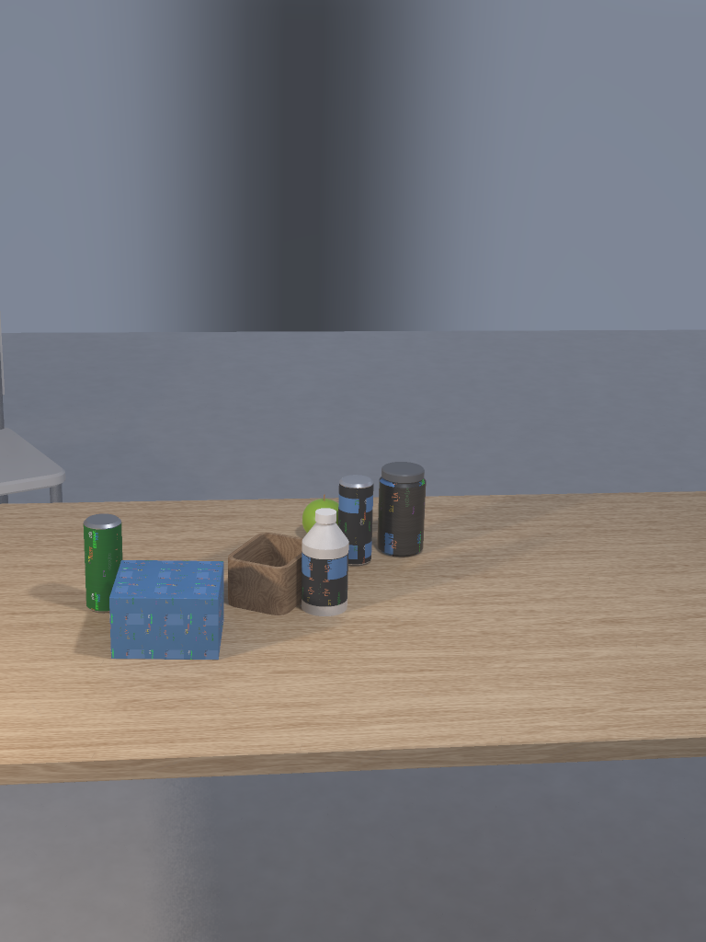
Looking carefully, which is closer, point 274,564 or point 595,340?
point 274,564

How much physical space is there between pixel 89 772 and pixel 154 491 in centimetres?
291.6

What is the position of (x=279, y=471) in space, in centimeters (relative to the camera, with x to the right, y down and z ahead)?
(-23.9, 0.2, 481.0)

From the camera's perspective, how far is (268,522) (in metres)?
2.452

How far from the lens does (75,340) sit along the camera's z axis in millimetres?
6415

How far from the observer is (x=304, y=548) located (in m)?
2.083

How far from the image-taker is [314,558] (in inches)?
81.63

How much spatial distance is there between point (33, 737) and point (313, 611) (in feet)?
1.608

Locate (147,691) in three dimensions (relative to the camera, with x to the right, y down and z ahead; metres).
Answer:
(-0.261, 0.279, 1.869)

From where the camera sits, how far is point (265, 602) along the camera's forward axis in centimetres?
209.7

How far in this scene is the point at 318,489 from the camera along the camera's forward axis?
464.8 centimetres

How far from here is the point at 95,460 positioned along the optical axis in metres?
4.872

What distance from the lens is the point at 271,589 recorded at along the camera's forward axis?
6.846ft

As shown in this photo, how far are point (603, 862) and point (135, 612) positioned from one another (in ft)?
3.998

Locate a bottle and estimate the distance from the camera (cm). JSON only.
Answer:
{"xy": [324, 567], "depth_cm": 207.4}

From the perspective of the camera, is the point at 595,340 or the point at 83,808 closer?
the point at 83,808

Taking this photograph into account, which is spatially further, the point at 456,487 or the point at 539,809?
the point at 456,487

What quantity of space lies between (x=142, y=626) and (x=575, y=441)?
3.446 meters
